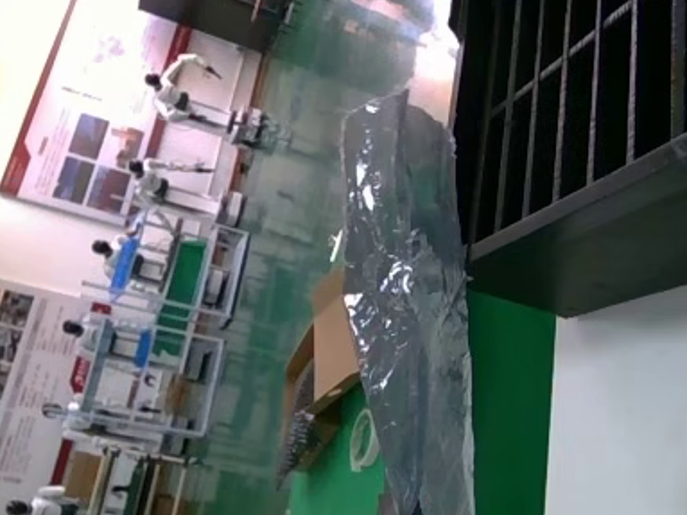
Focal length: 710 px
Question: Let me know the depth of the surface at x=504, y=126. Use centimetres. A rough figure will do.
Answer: Approximately 60 cm

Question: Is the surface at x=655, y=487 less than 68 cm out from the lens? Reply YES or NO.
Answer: YES

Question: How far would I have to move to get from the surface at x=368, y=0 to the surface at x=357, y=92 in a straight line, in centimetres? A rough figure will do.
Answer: Approximately 84 cm

